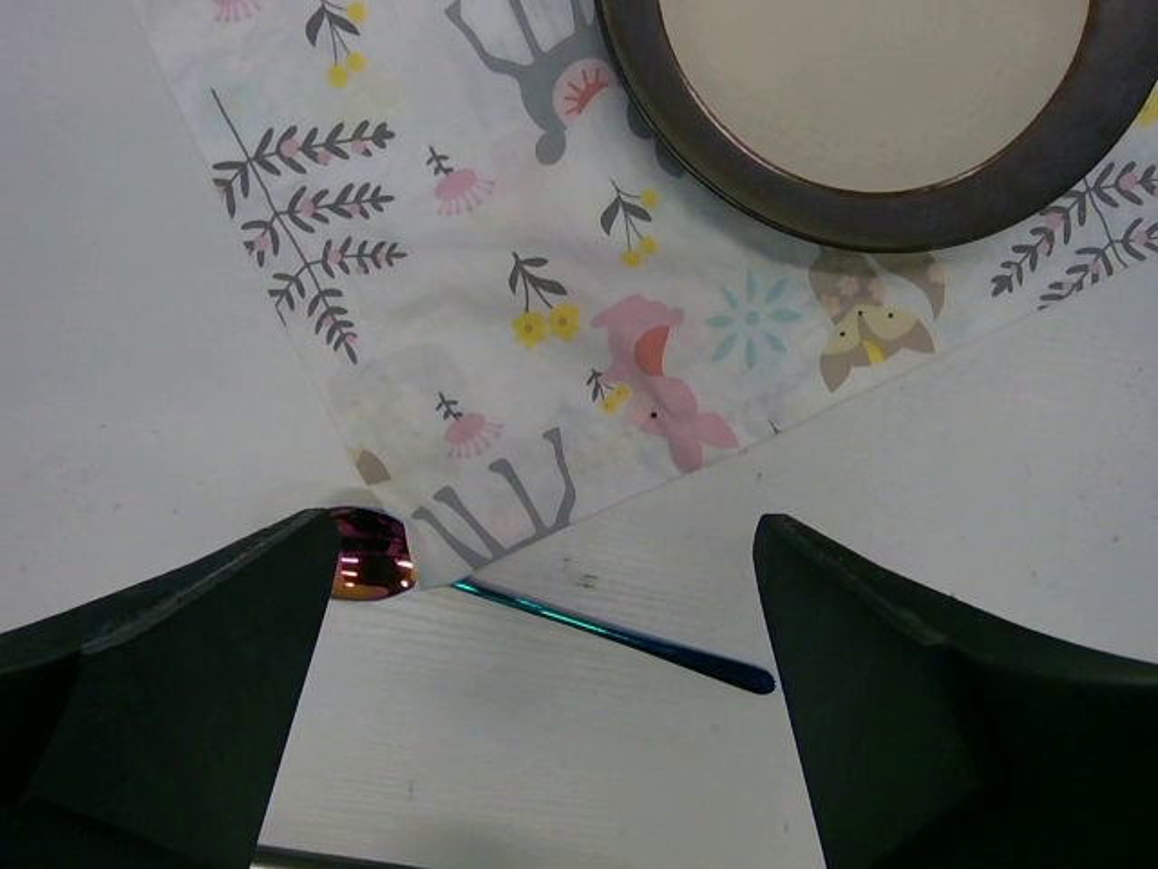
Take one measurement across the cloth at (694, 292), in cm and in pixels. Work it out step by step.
Actual size ~ 34.7 cm
Edge pixels: (246, 292), (1079, 292)
Apparent size = 1079 - 246 = 833 px
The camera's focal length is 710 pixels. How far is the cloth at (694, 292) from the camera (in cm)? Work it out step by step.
Depth = focal length * actual size / apparent size = 710 * 34.7 / 833 = 29.6 cm
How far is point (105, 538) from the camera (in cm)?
28.9
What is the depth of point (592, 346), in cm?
29.0
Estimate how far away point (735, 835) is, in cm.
30.9
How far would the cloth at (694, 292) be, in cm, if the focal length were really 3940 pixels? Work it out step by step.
Depth = focal length * actual size / apparent size = 3940 * 34.7 / 833 = 164.1 cm
